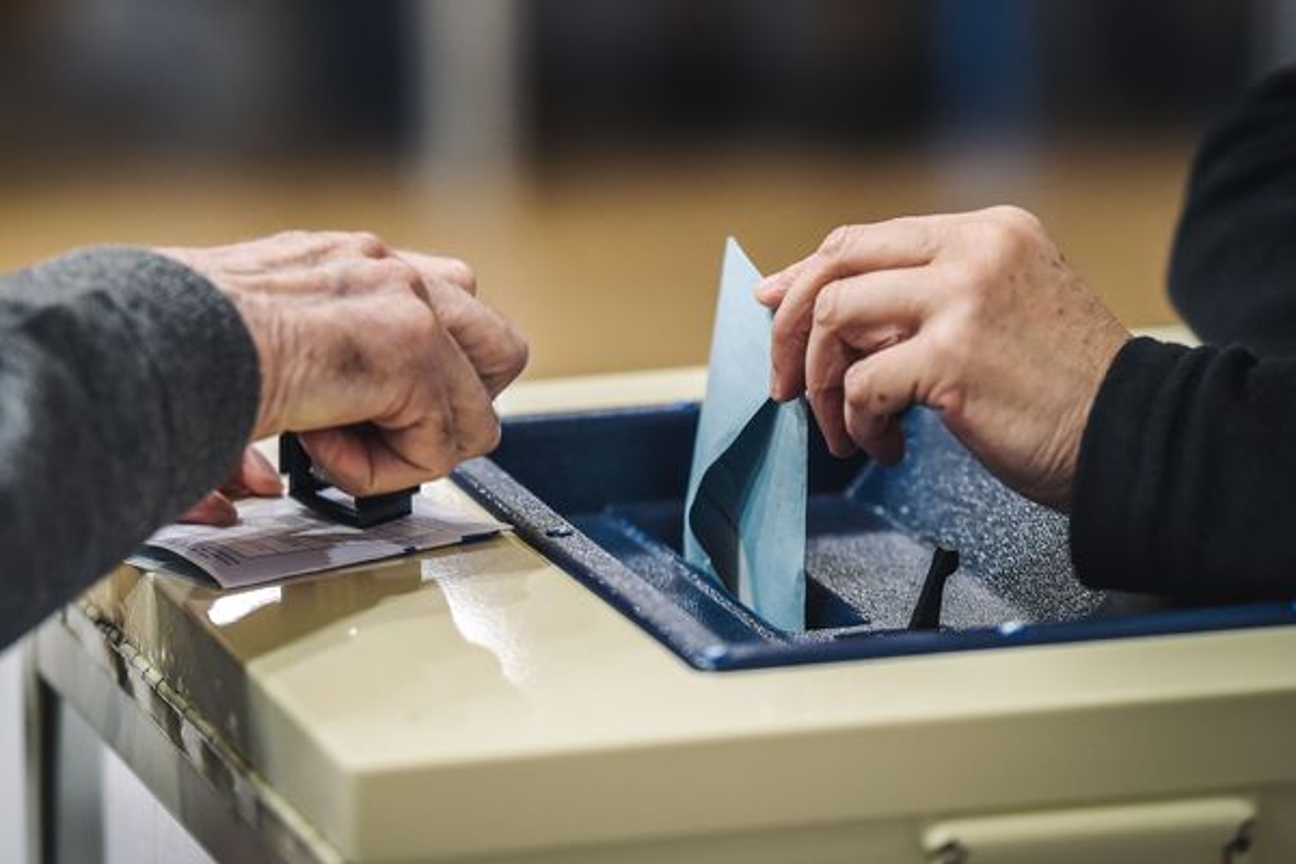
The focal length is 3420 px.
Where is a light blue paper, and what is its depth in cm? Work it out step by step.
Location: (746, 463)
Opposite edges: (733, 243), (759, 614)
Apparent size = √((759 − 733)² + (614 − 243)²) = 372 px
Physical size ≈ 13.5 cm
Distance from the camera = focal length × physical size ÷ apparent size = 3420 × 13.5 ÷ 372 = 124.1 cm
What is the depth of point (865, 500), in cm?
141.0
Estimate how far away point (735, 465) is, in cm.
125.2
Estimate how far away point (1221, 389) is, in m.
1.126
